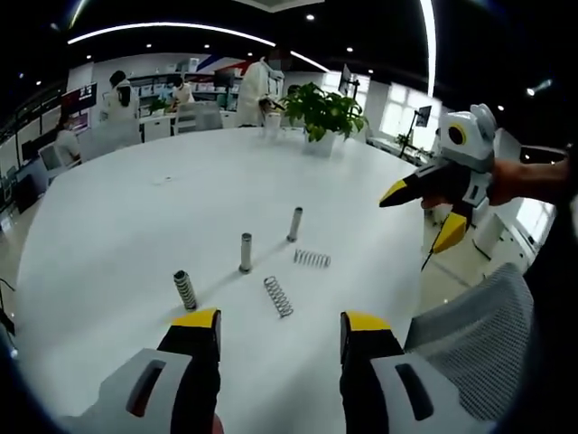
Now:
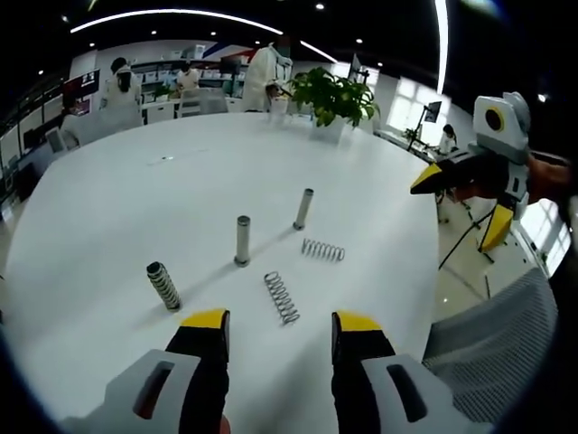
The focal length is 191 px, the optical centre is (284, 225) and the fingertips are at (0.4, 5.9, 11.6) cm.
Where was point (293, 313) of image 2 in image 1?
[288, 308]
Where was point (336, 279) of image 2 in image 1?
[324, 282]
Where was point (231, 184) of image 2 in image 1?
[231, 203]
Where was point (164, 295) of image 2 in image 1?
[185, 297]
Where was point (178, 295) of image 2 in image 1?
[195, 297]
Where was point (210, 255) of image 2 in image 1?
[215, 265]
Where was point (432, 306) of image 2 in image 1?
[416, 302]
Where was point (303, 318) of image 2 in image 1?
[296, 312]
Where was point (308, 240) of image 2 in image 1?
[299, 250]
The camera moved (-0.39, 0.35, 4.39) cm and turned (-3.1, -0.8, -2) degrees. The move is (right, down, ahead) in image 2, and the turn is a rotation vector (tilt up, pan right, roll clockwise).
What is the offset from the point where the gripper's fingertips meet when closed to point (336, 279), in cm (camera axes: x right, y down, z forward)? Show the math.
In image 1: (324, 282)
Lens distortion: small
Without the rotation = (324, 282) rotated by (3.1, 0.8, 2) degrees = (324, 272)
Disparity in x = 324 - 336 = -12 px
Pixels from centre = 324 - 284 = 40 px
Depth = (focal length × move right - pixels from centre × move ahead) / disparity = (191 × (-0.39) - 40 × 4.39) / (-12) = (-74.49 - 175.6) / (-12) = -250.09 / (-12) = 20.8 cm
Right of the camera ≈ 6.0 cm
Down from the camera ≈ 6.2 cm
From the fingertips = (right, down, depth) - fingertips = (6.0, 6.2, 20.8) - (0.4, 5.9, 11.6) = (5.6, 0.3, 9.2) cm
Is that point where the fingertips would close? no
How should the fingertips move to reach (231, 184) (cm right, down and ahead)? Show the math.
In image 1: (231, 203)
Lens distortion: small
Without the rotation = (231, 203) rotated by (3.1, 0.8, 2) degrees = (234, 191)
Disparity in y = 191 - 184 = 7 px, too small to triangulate
Depth ≈ 32.1 cm
Right of the camera ≈ -9.3 cm
Down from the camera ≈ -7.2 cm
From the fingertips = (right, down, depth) - fingertips = (-9.3, -7.2, 32.1) - (0.4, 5.9, 11.6) = (-9.7, -13.1, 20.5) cm
Is that point where the fingertips would close? no
